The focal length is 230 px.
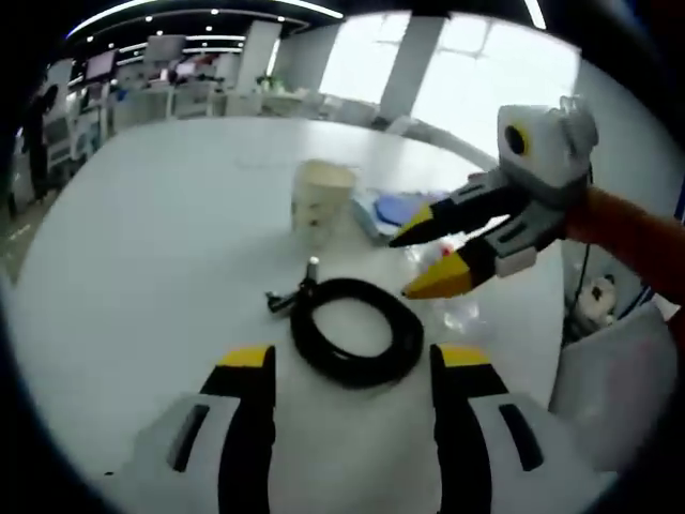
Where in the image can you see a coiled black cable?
(356, 330)

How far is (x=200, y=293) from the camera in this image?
15.8cm

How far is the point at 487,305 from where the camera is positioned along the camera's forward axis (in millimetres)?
254

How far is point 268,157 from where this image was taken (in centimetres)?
42.5

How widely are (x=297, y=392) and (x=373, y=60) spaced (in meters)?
4.02

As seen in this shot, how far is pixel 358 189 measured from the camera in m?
0.41

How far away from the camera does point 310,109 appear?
225.1cm

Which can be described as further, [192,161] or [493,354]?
[192,161]

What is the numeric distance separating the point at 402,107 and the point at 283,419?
3259 mm

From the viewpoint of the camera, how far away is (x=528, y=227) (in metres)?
0.12

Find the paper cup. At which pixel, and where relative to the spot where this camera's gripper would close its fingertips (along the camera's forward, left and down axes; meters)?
[322,200], offset (0.079, 0.024, -0.097)

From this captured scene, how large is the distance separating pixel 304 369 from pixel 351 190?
0.526 ft

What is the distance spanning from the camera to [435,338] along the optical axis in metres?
0.19

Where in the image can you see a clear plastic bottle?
(462, 311)

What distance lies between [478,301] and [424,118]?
113.88 inches

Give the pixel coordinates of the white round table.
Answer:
(139, 246)

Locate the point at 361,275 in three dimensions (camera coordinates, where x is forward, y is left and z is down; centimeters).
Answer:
(23.3, -0.9, 2.5)

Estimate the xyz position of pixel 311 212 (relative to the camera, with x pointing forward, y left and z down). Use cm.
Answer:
(21.3, 3.8, -3.7)

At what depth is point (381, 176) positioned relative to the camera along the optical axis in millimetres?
517

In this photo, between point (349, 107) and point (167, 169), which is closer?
point (167, 169)

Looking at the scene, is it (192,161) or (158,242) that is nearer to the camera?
(158,242)
